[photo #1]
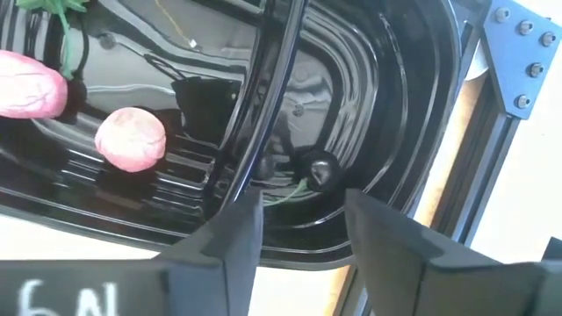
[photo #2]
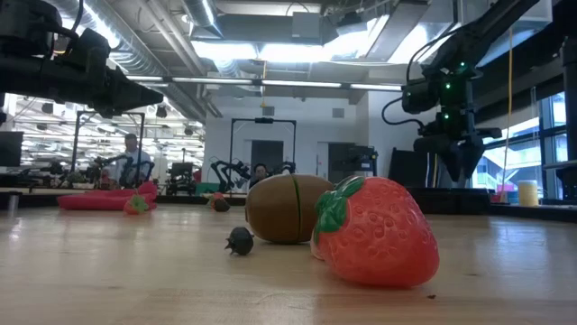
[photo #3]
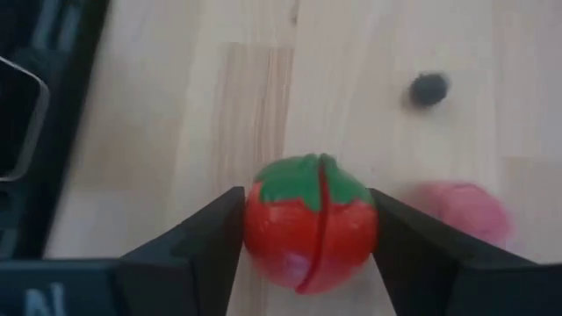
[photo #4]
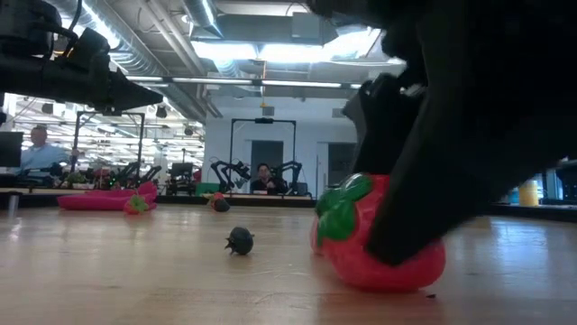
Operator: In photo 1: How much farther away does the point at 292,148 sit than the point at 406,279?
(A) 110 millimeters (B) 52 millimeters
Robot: (A) 110 millimeters
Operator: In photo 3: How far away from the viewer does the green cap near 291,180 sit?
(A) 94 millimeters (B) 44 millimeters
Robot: (A) 94 millimeters
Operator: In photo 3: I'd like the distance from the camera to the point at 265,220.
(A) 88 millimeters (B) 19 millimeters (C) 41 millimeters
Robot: (A) 88 millimeters
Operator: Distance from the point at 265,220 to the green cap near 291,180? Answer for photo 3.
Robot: 16 millimeters
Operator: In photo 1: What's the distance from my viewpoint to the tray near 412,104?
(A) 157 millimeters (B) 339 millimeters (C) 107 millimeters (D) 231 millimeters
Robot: (A) 157 millimeters
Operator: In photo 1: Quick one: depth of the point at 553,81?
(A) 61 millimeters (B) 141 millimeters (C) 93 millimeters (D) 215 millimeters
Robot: (D) 215 millimeters
